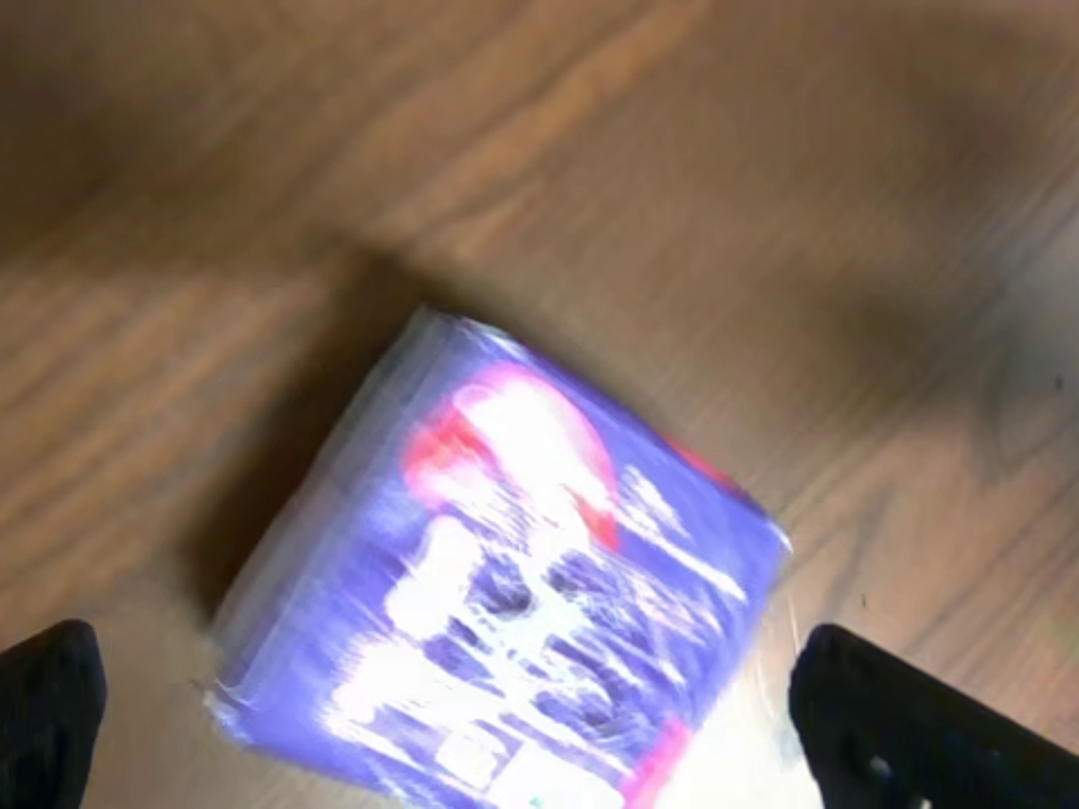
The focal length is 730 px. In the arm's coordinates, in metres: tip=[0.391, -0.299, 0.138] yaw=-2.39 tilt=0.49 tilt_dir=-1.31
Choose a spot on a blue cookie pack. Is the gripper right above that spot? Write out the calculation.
Blue cookie pack: pixel (491, 614)
Spot straight below the gripper: (355, 535)
Offset right in the image ≈ 0.035 m
Offset up in the image ≈ -0.021 m
Image right, in the arm's axes = (cos(yaw), sin(yaw)) = (cos(-2.39), sin(-2.39)) = (-0.731, -0.683)
Image up, in the arm's axes = (-sin(yaw), cos(yaw)) = (0.683, -0.731)
Move = offset right × image right + offset up × image up = 0.035 × (-0.731, -0.683) + (-0.021) × (0.683, -0.731) = (-0.040, -0.009) m
Target = tip + move = (0.391, -0.299) + (-0.040, -0.009) = (0.351, -0.308) m
Length of the move = √((-0.040)² + (-0.009)²) = 0.041 m
Lined up (within 0.02 m)? 0.041 ≥ 0.02, so no
